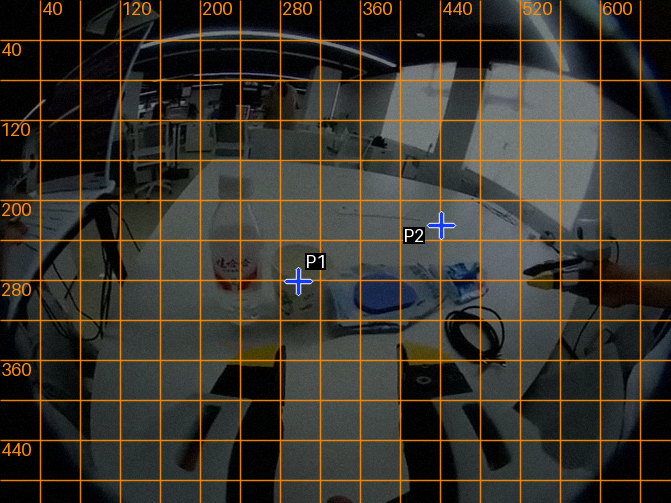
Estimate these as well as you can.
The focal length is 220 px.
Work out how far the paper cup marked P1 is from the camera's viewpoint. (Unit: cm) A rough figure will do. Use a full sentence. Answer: The depth at the paper cup marked P1 is 22 cm.
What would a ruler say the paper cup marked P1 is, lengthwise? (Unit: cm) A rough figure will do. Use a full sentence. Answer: The span of the paper cup marked P1 along its longest direction is 10 cm.
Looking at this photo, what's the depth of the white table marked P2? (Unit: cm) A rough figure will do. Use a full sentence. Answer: Seen from the camera, the white table marked P2 lies at a depth of 71 cm.
